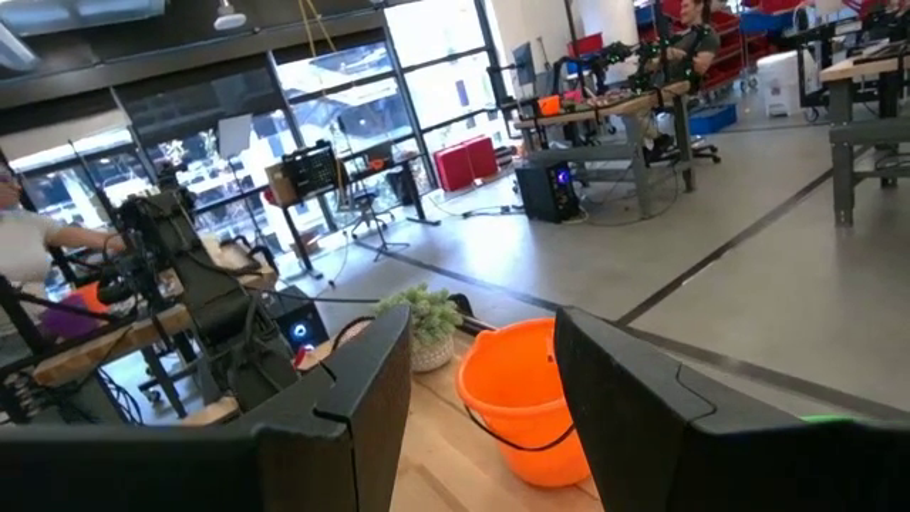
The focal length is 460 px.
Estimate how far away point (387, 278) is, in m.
3.919
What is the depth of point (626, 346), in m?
0.084
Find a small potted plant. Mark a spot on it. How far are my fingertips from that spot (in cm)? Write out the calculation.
Where the fingertips would meet: pixel (498, 332), depth ≈ 10.9 cm
Small potted plant: pixel (434, 313), depth ≈ 74.2 cm
Ahead = object depth - fingertip depth = 74.2 - 10.9 = 63.3 cm
Right of the fingertips ≈ -4.0 cm
Down from the fingertips ≈ 7.8 cm
Total distance = √(ahead² + right² + down²) = √(63.3² + (-4.0)² + 7.8²) = 63.9 cm
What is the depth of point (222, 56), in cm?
437.2
